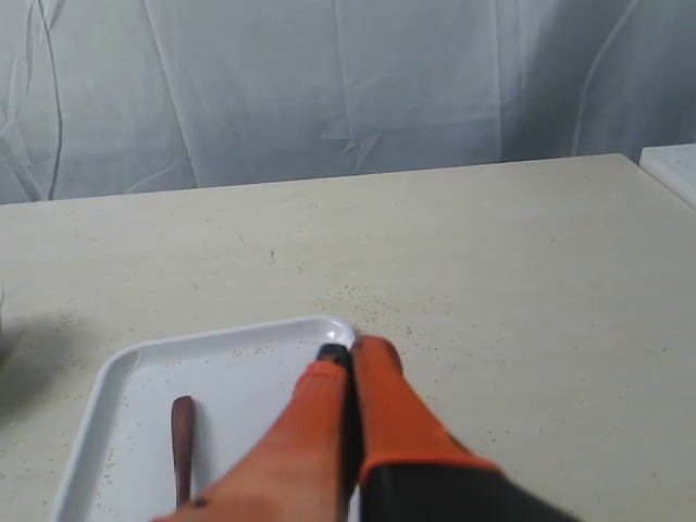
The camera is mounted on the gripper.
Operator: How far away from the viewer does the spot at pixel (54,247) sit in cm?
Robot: Its depth is about 60.0 cm.
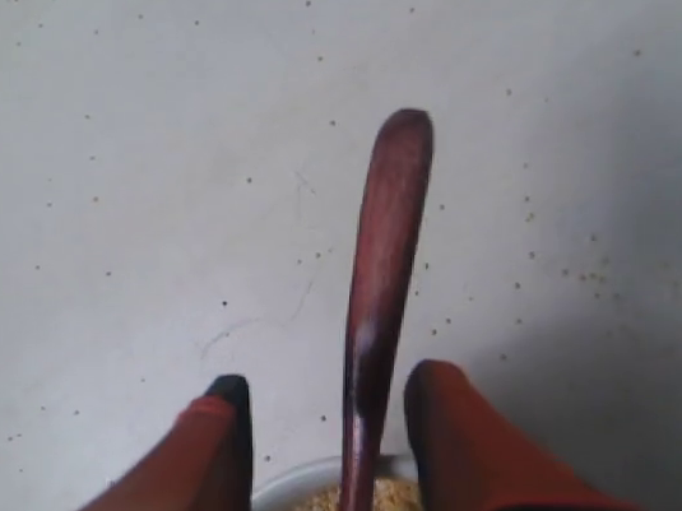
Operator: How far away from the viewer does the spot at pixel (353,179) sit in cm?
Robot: Its depth is about 20.5 cm.
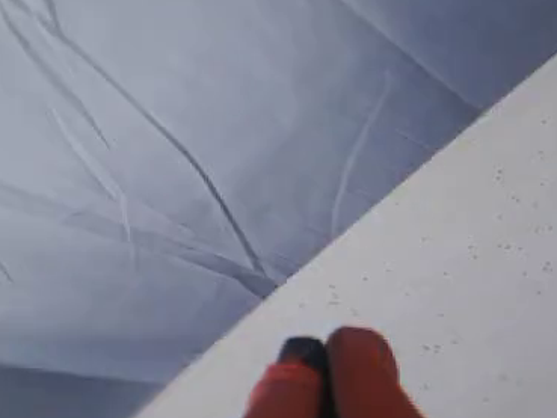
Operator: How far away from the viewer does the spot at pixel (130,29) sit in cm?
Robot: Its depth is about 50.6 cm.
